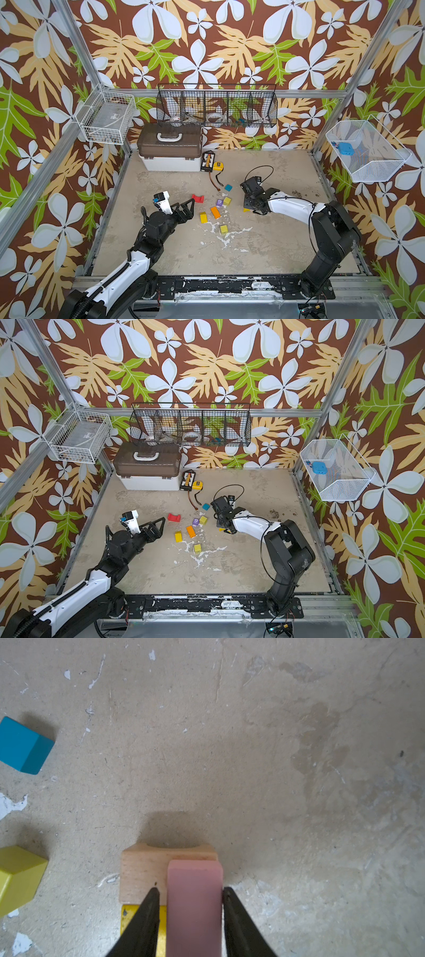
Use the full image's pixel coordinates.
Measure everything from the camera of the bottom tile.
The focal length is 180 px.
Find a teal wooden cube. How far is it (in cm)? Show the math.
Pixel: (18, 744)
Opposite edges: (9, 765), (28, 729)
Size in the image = √((28 − 9)² + (765 − 729)²) = 41 px
Actual size ≈ 2.8 cm
Distance from the camera = focal length × actual size / size in the image = 180 × 2.8 / 41 = 12.3 cm
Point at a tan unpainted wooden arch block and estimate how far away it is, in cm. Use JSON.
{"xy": [142, 873], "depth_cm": 10.8}
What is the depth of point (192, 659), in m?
0.15
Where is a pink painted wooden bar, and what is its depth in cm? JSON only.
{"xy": [194, 908], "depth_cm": 9.2}
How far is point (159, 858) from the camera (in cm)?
10.9
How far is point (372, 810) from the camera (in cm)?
14.3
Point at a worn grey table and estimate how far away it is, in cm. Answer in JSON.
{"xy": [295, 762], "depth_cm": 14.5}
